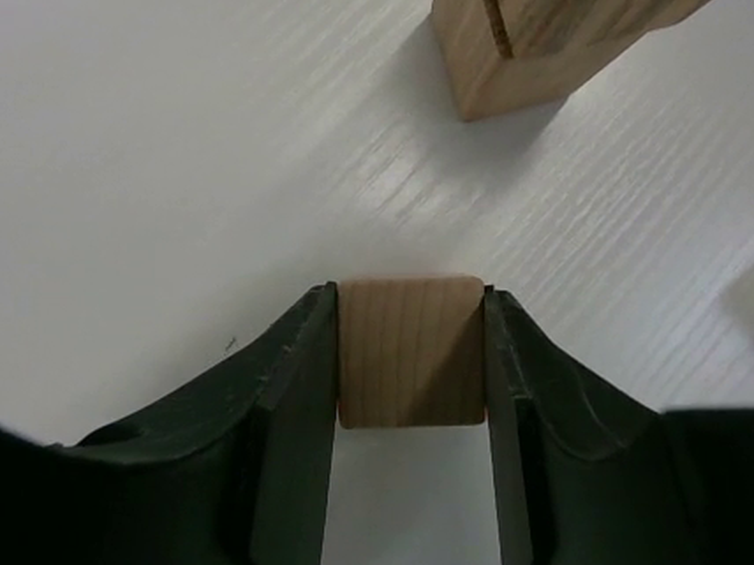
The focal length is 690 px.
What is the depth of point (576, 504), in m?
0.049
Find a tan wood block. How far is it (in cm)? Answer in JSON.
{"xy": [411, 331], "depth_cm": 13.9}
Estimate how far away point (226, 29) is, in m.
0.167
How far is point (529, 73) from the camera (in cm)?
12.8
